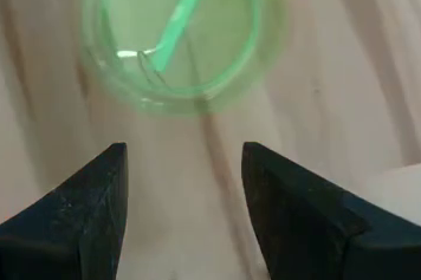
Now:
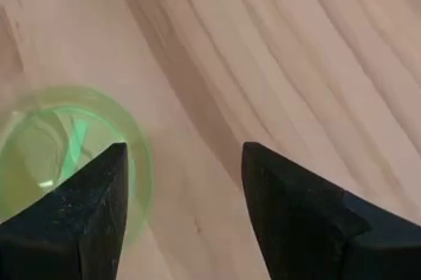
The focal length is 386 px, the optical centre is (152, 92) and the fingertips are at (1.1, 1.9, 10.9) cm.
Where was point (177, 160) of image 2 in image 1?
[310, 16]
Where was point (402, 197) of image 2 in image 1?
out of view
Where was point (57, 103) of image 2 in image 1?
out of view
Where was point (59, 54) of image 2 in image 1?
out of view
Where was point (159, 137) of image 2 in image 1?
out of view
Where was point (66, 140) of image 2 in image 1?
out of view
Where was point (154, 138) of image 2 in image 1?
out of view
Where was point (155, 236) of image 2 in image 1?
[268, 92]
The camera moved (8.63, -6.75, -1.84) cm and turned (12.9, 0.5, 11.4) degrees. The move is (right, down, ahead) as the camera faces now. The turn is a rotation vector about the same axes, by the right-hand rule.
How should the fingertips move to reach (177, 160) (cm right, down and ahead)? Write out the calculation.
Match in image 1: (310, 16)
Lens distortion: small
Corrected for the turn = (310, 16) rotated by (-12.9, -0.5, -11.4) degrees = (293, 75)
Parallax in x = 293 - 177 = 116 px
Pixels from centre = 293 - 152 = 141 px
Depth = (focal length · move right - pixels from centre · move ahead) / parallax = (386 · 8.63 - 141 · (-1.84)) / 116 = (3331.18 - (-259.44)) / 116 = 3590.62 / 116 = 31.0 cm
Right of the camera = (x - centre x) · depth / focal length = (177 - 152) · 31.0 / 386 = 2.0 cm
Down from the camera = (y - centre y) · depth / focal length = (160 - 92) · 31.0 / 386 = 5.5 cm
From the fingertips = (right, down, depth) - fingertips = (2.0, 5.5, 31.0) - (1.1, 1.9, 10.9) = (0.9, 3.6, 20.1) cm
Between the fingers? no
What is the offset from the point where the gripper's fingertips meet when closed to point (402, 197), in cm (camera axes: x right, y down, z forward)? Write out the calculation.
Match in image 1: out of view, so can't triangulate
Depth by eye ≈ 28.2 cm
Right of the camera ≈ 18.5 cm
Down from the camera ≈ 7.8 cm
From the fingertips = (right, down, depth) - fingertips = (18.5, 7.8, 28.2) - (1.1, 1.9, 10.9) = (17.4, 5.9, 17.3) cm
Between the fingers? no
